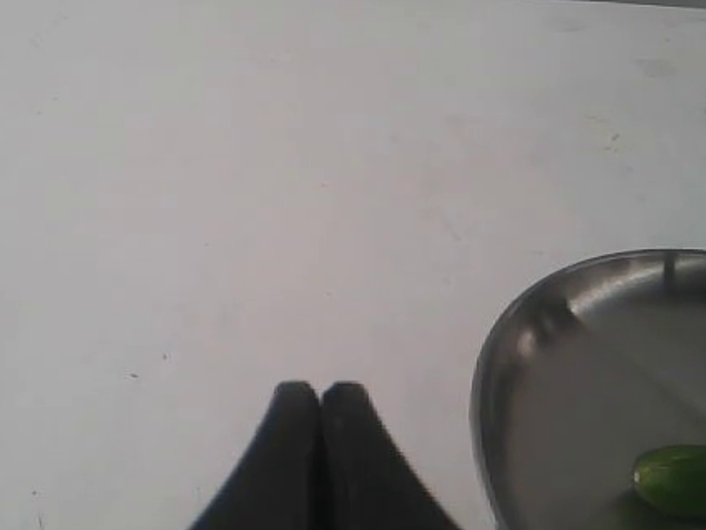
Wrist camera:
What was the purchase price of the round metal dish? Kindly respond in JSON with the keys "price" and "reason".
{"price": null, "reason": "The purchase price cannot be determined from the photo."}

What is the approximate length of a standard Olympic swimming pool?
Fifty metres.

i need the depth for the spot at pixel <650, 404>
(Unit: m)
Approx. 0.348 metres.

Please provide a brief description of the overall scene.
A pale, lightly marked surface fills most of the view, with the dark tips of a gripper at the bottom edge. At the lower right, a round metal dish is partly visible, and a glossy green object rests inside it.

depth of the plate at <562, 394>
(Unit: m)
Approx. 0.345 metres.

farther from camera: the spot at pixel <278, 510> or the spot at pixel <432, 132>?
The spot at pixel <432, 132>.

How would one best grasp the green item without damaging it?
It should be grasped gently around its sides with light, even pressure.

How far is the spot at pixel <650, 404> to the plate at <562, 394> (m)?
Approx. 0.036 metres.

